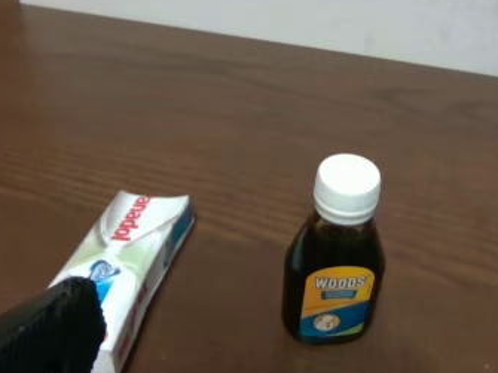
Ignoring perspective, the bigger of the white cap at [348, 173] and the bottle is the bottle.
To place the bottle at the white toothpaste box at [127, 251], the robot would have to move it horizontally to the left in the image.
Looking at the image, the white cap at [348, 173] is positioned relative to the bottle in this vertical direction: up.
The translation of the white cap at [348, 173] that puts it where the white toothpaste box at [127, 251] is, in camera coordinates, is 123 millimetres left, 50 millimetres down and 52 millimetres forward.
